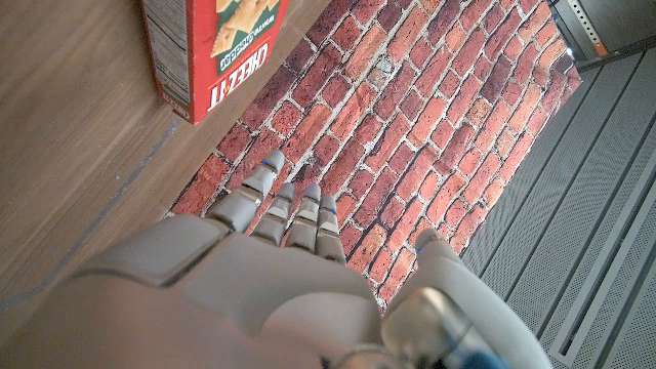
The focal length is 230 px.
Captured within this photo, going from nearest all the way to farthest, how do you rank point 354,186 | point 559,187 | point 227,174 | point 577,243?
point 227,174 < point 354,186 < point 577,243 < point 559,187

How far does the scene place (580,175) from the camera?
1.50m

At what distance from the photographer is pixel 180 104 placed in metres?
0.26

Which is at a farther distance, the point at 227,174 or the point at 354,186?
the point at 354,186

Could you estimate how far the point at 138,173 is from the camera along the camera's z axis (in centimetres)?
35.8

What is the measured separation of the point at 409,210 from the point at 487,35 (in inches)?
26.63

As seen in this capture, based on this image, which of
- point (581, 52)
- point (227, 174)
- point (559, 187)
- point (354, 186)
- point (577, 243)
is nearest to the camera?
point (227, 174)

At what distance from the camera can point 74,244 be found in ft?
1.09

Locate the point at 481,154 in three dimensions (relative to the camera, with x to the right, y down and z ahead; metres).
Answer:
(0.537, -0.127, 0.823)

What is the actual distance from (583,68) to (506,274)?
1.80 m

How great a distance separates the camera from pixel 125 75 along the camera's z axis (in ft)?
0.71

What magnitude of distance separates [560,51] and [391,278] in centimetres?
107.2

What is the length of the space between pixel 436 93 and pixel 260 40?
67.8cm

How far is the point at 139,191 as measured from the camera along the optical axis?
0.40m

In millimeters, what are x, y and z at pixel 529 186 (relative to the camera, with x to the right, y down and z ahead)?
(1508, -46, 1746)

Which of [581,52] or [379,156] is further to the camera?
[581,52]

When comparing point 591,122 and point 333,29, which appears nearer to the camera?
point 333,29

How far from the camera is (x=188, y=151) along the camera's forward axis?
466 millimetres

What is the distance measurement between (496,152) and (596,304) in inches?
37.29

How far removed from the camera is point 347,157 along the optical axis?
2.370ft

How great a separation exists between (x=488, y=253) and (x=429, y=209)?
122.9cm

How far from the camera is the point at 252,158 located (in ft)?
2.14

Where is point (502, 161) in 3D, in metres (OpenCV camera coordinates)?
(0.627, -0.105, 0.840)
